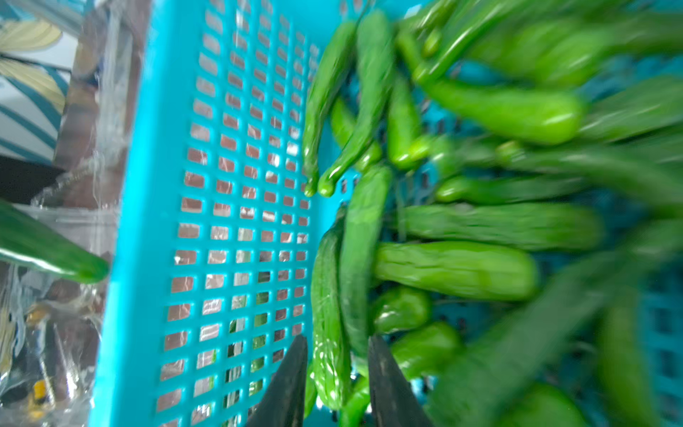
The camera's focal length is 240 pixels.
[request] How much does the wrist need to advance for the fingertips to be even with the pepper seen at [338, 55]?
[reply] 11.0 centimeters
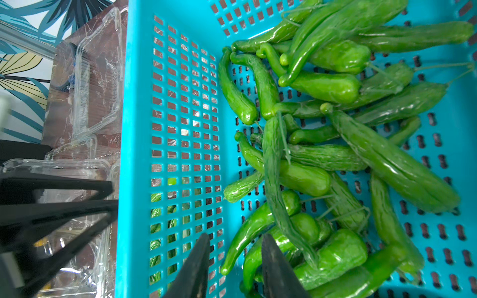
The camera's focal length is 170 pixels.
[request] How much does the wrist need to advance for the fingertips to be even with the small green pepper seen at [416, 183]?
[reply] 2.4 centimeters
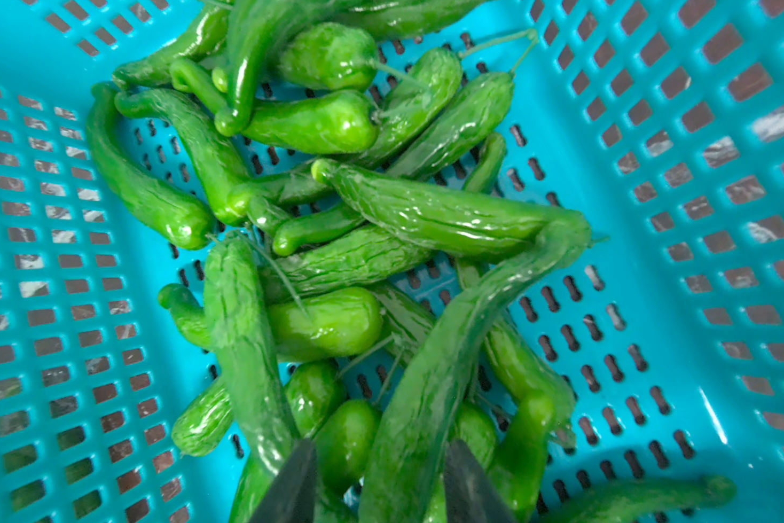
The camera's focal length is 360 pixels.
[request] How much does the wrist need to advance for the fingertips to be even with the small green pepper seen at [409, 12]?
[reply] 11.5 centimeters
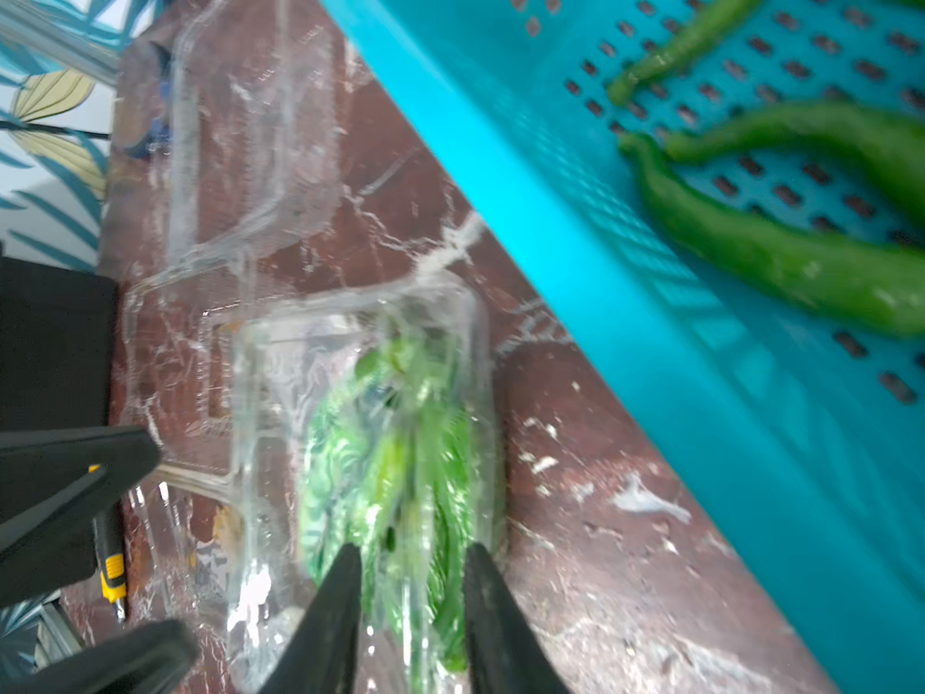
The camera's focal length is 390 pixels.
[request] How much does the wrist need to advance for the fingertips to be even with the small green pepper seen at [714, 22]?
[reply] 11.7 centimeters
